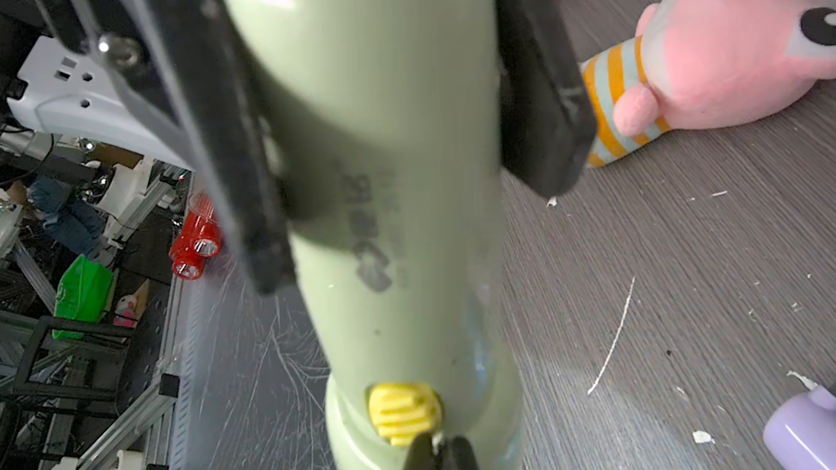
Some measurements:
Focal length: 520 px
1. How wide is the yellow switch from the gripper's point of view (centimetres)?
1.3 cm.
